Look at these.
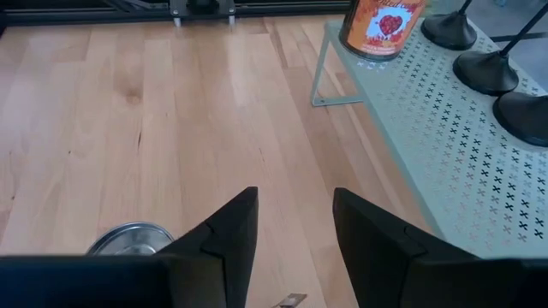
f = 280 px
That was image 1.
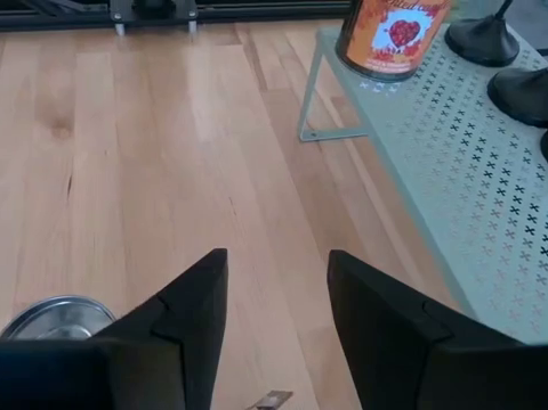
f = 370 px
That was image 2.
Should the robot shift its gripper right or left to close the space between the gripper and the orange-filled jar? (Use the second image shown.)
right

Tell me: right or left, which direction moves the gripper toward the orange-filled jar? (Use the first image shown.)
right

